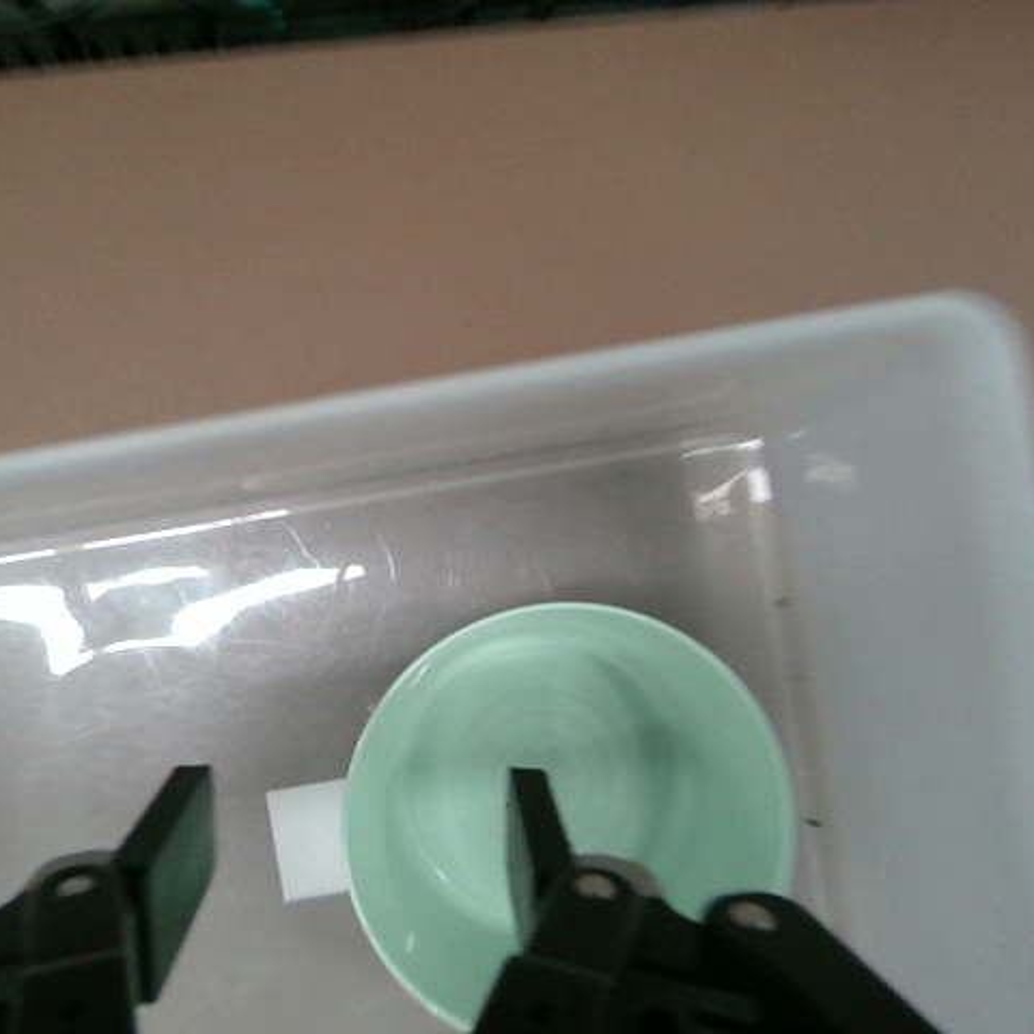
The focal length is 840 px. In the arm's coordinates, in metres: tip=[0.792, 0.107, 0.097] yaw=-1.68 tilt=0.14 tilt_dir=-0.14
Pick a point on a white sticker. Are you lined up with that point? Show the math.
White sticker: at (300, 843)
Going straight down, the gripper lands at: (371, 765)
Offset right in the image ≈ -0.025 m
Offset up in the image ≈ -0.033 m
Image right, in the arm's axes = (cos(yaw), sin(yaw)) = (cos(-1.68), sin(-1.68)) = (-0.109, -0.994)
Image up, in the arm's axes = (-sin(yaw), cos(yaw)) = (0.994, -0.109)
Move = offset right * image right + offset up * image up = -0.025 * (-0.109, -0.994) + (-0.033) * (0.994, -0.109) = (-0.030, 0.028) m
New position = tip + move = (0.792, 0.107) + (-0.030, 0.028) = (0.762, 0.135) m
Length of the move = sqrt((-0.030)^2 + 0.028^2) = 0.041 m
Lined up (within 0.02 m)? 0.041 >= 0.02, so no
